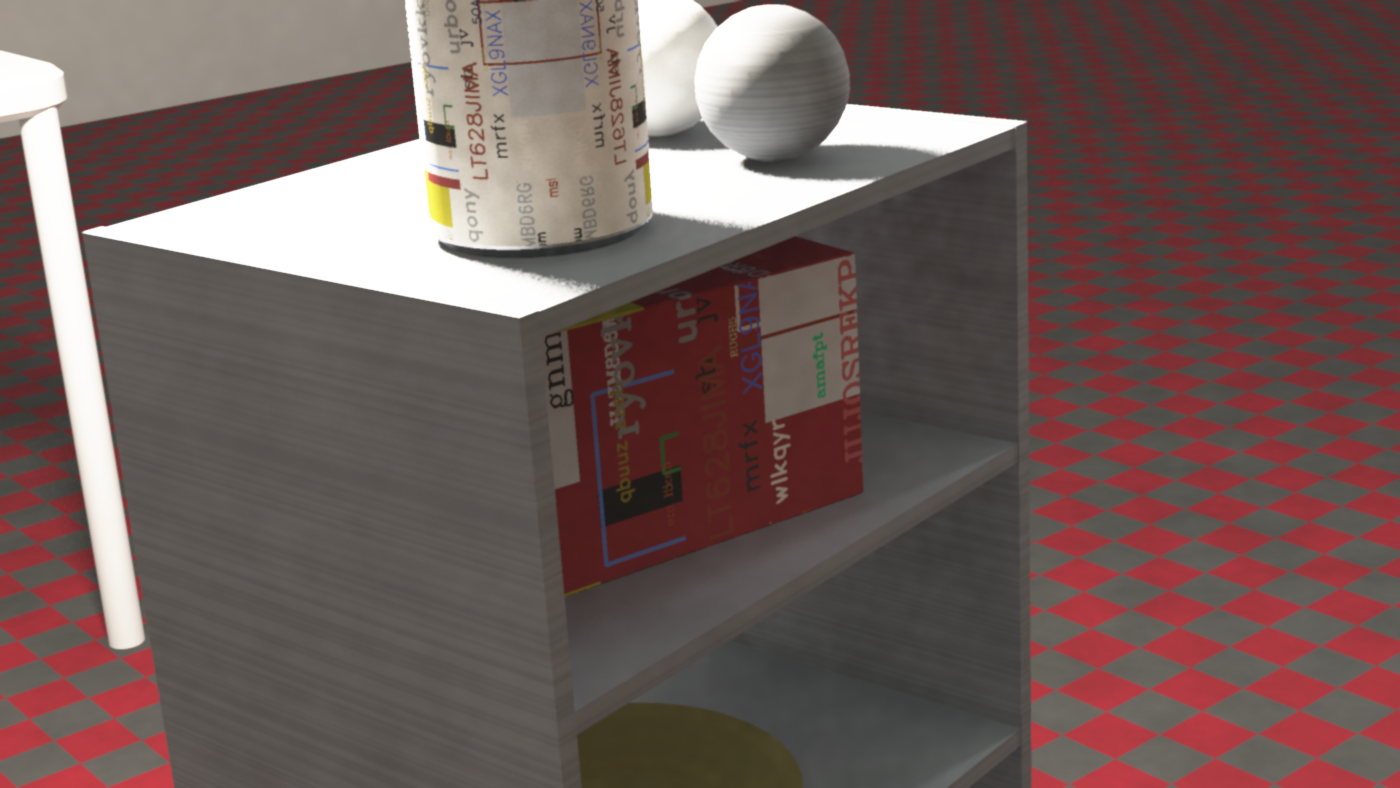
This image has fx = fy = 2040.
Checking: how far is the ball at 772,83 from my camera right now?
A: 1152 millimeters
B: 719 millimeters
Answer:
B
Distance from camera to the surface at 1336,617 minus distance to the surface at 981,694: what is it?
A: 154 millimeters
B: 1389 millimeters
C: 321 millimeters
D: 668 millimeters
Answer:
D
Range to the surface at 469,578?
A: 311 millimeters
B: 634 millimeters
Answer:
B
The surface at 515,466 is how far from the camera?
A: 1167 millimeters
B: 605 millimeters
Answer:
B
Guess how far the surface at 650,103 is from the lens.
A: 1671 millimeters
B: 780 millimeters
Answer:
B
What's the z-distance of the surface at 183,369 from the camera?
A: 1143 millimeters
B: 699 millimeters
Answer:
B
Next, the distance between the ball at 772,83 and the surface at 469,578.
A: 211 millimeters
B: 386 millimeters
Answer:
A
What distance separates the surface at 497,686 from the camera?
A: 641 millimeters
B: 1306 millimeters
C: 315 millimeters
D: 155 millimeters
Answer:
A
